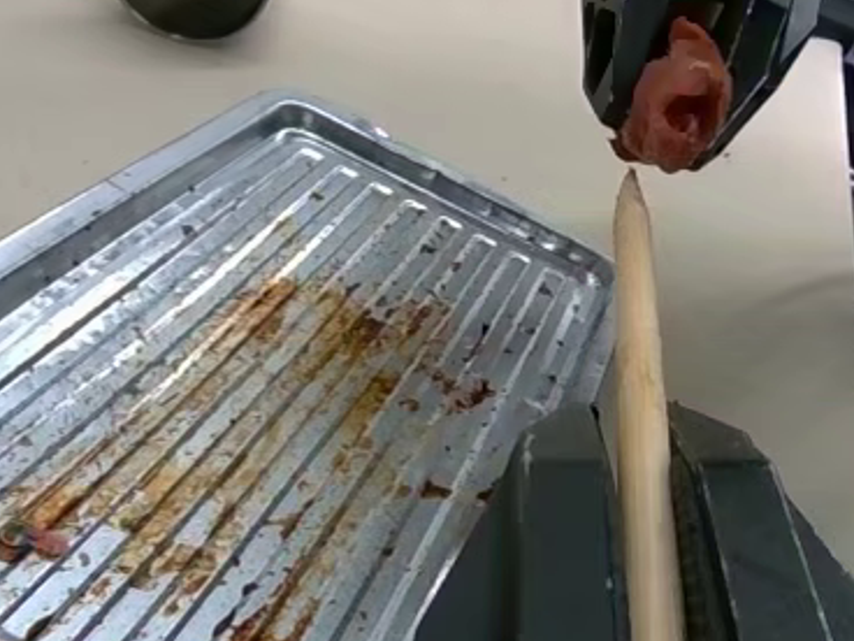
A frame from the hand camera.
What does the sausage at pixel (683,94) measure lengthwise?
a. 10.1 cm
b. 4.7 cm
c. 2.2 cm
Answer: c
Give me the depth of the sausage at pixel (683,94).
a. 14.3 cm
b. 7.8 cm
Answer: a
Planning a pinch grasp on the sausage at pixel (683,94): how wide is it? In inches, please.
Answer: 0.6 in
